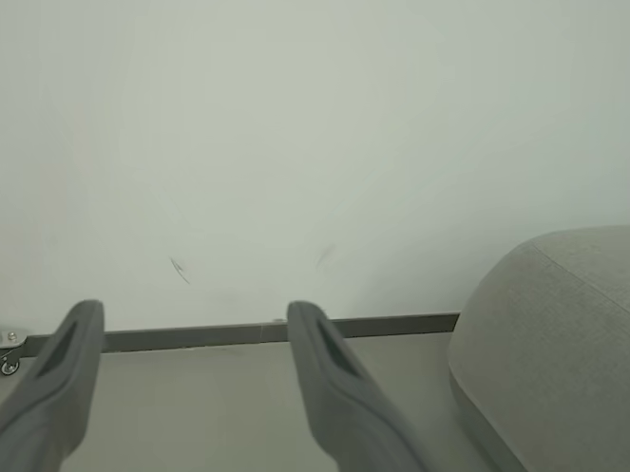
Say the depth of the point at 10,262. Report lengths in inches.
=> 28.8 inches
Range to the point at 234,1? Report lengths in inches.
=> 27.1 inches
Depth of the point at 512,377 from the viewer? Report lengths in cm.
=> 65.8 centimeters
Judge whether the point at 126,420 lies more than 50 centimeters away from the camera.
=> Yes
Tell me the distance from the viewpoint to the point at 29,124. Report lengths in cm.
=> 66.2 centimeters
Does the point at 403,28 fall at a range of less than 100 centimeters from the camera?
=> Yes
